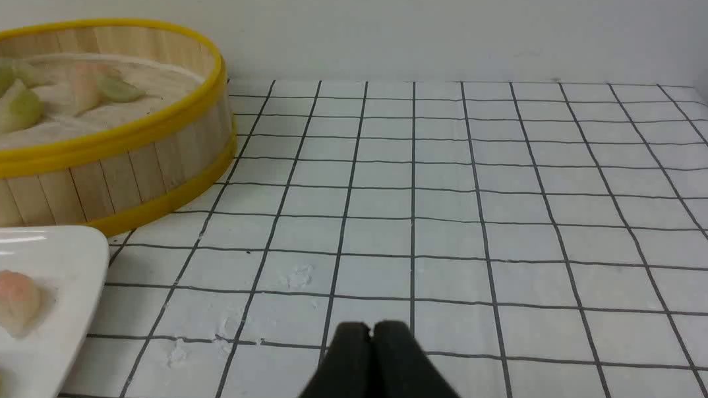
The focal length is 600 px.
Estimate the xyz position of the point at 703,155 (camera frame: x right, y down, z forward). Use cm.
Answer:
(27.9, -3.4, 48.3)

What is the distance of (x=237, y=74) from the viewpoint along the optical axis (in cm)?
63.7

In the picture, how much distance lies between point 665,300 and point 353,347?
30.6 centimetres

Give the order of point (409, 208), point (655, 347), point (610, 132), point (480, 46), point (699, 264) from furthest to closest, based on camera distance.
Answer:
1. point (480, 46)
2. point (610, 132)
3. point (409, 208)
4. point (699, 264)
5. point (655, 347)

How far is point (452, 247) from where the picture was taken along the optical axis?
0.39m

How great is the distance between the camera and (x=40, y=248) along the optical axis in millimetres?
365

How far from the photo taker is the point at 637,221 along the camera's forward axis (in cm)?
41.1

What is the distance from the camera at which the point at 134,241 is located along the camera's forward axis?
40.2 centimetres

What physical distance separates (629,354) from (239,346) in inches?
8.12

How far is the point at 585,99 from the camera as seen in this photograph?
579 millimetres

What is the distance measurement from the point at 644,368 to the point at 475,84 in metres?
0.37

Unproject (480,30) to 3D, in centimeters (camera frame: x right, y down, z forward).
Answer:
(12.3, -16.4, 58.6)

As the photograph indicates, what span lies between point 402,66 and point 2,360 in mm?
442

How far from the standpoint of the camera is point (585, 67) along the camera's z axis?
597 mm

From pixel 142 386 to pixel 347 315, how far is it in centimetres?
11.4

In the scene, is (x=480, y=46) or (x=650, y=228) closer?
(x=650, y=228)

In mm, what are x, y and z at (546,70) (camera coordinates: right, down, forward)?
(192, -128, 604)

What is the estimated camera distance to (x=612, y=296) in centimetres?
35.0

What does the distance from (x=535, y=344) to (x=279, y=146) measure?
0.28 m

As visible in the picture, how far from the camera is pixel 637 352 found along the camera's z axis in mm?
314

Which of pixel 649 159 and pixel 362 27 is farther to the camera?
pixel 362 27

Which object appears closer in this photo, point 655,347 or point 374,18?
point 655,347

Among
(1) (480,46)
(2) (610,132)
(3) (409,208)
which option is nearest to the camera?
(3) (409,208)
